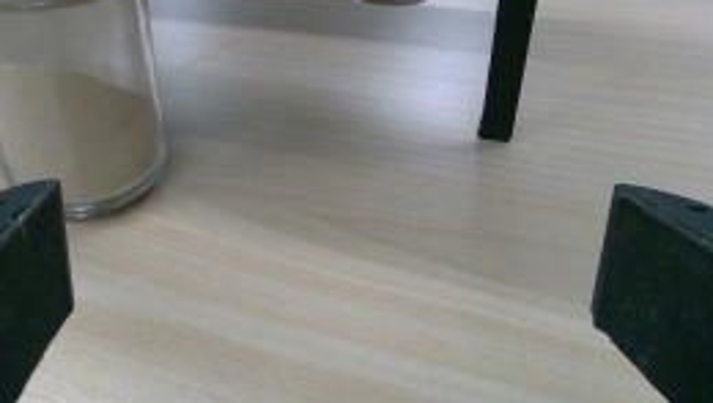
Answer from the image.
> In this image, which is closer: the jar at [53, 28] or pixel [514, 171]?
jar at [53, 28]
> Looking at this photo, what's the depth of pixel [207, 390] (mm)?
184
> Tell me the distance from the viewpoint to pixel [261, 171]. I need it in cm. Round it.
29
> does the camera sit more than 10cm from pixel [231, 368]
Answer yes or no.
Yes
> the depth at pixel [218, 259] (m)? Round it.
0.24
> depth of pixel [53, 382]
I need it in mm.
179
